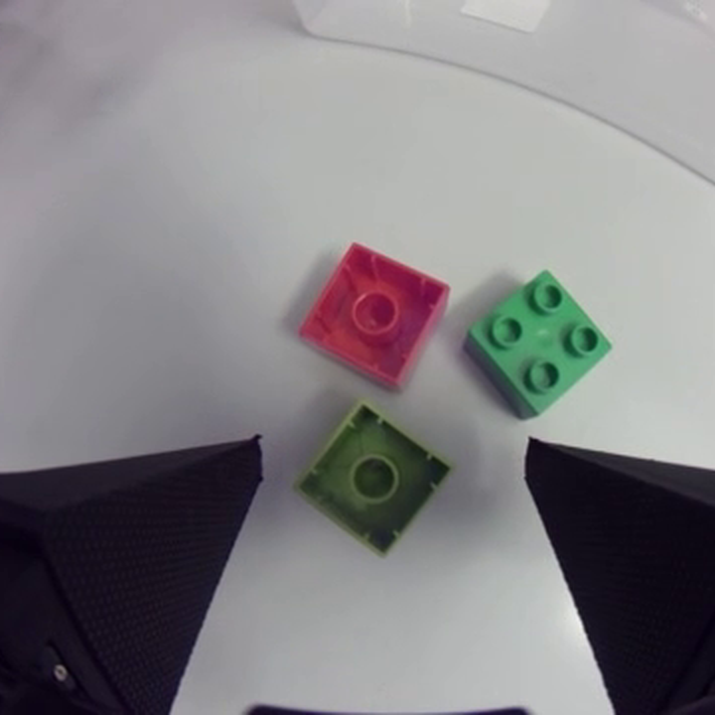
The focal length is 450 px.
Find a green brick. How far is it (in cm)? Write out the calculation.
Position in the image: (374, 475)
Edge pixels: (327, 445), (419, 511)
Span in the image = √((419 − 327)² + (511 − 445)²) = 113 px
Physical span ≈ 3.0 cm
Depth = focal length × physical span ÷ span in the image = 450 × 3.0 ÷ 113 = 11.9 cm
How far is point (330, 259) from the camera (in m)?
0.154
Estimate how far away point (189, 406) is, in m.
0.143
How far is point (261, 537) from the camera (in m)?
0.131
